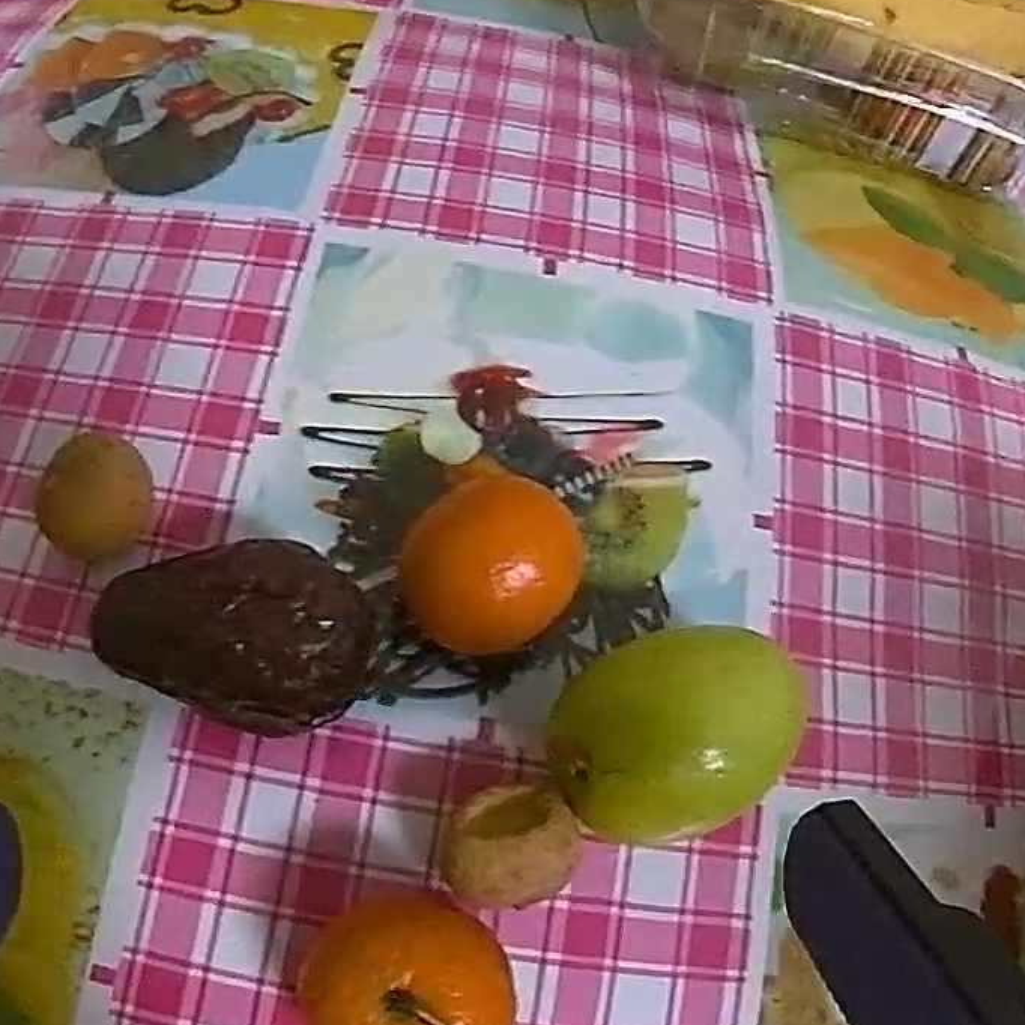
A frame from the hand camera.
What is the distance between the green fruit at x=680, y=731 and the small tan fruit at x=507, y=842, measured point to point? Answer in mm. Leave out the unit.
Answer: 35
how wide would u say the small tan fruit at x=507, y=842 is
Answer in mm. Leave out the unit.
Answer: 26
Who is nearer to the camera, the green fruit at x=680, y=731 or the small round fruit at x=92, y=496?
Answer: green fruit
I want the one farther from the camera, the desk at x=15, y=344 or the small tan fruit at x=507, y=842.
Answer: desk
